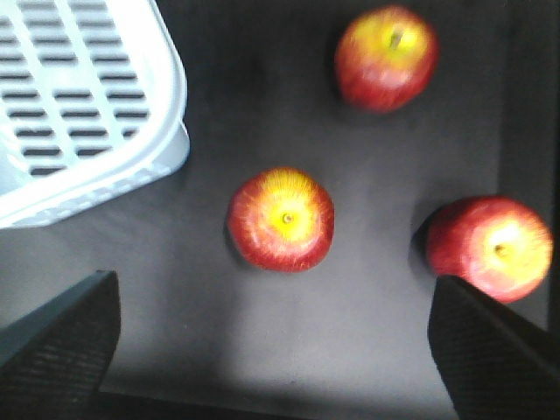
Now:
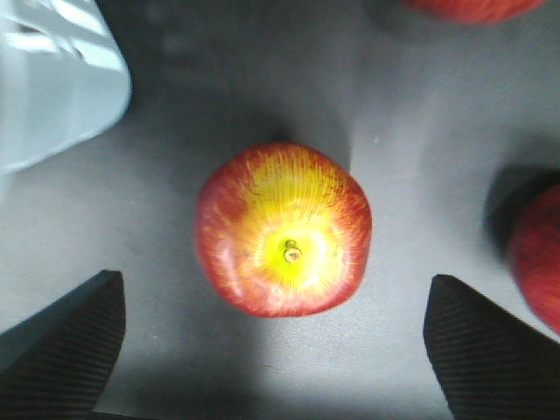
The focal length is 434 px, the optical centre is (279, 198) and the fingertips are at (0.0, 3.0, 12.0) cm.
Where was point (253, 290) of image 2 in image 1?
[265, 237]
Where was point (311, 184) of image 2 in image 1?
[298, 180]
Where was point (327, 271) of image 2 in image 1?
[308, 228]
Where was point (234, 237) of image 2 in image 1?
[255, 206]
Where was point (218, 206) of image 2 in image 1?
[246, 191]
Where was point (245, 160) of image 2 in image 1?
[261, 172]
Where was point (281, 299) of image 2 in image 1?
[281, 245]
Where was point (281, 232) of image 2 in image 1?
[281, 205]
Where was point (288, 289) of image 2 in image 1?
[285, 239]
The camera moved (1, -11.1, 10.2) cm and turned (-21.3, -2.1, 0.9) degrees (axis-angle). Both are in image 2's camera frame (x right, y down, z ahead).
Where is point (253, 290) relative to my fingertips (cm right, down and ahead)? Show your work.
In image 1: (265, 237)
Lens distortion: small
With the camera's turn undone = (265, 237) rotated by (21.3, 2.1, -0.9) degrees = (280, 72)
Shift in y = 72 - 290 = -218 px
Pixels from centre = 72 - 198 = -126 px
Depth = (focal length * move down - pixels from centre * move ahead) / shift = (434 * (-11.1) - (-126) * 10.2) / (-218) = (-4817.4 - (-1285.2)) / (-218) = -3532.2 / (-218) = 16.2 cm
Right of the camera = (x - centre x) * depth / focal length = (253 - 279) * 16.2 / 434 = -1.0 cm
Down from the camera = (y - centre y) * depth / focal length = (290 - 198) * 16.2 / 434 = 3.4 cm
Offset = (right, down, depth) - fingertips = (-1.0, 3.4, 16.2) - (0.0, 3.0, 12.0) = (-1.0, 0.4, 4.2) cm
Between the fingers? no
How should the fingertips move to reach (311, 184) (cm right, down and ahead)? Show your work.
In image 1: (298, 180)
Lens distortion: small
With the camera's turn undone = (298, 180) rotated by (21.3, 2.1, -0.9) degrees = (315, 7)
Shift in y = 7 - 184 = -177 px
Pixels from centre = 7 - 198 = -191 px
Depth = (focal length * move down - pixels from centre * move ahead) / shift = (434 * (-11.1) - (-191) * 10.2) / (-177) = (-4817.4 - (-1948.2)) / (-177) = -2869.2 / (-177) = 16.2 cm
Right of the camera = (x - centre x) * depth / focal length = (311 - 279) * 16.2 / 434 = 1.2 cm
Down from the camera = (y - centre y) * depth / focal length = (184 - 198) * 16.2 / 434 = -0.5 cm
Offset = (right, down, depth) - fingertips = (1.2, -0.5, 16.2) - (0.0, 3.0, 12.0) = (1.2, -3.5, 4.2) cm
Between the fingers? no
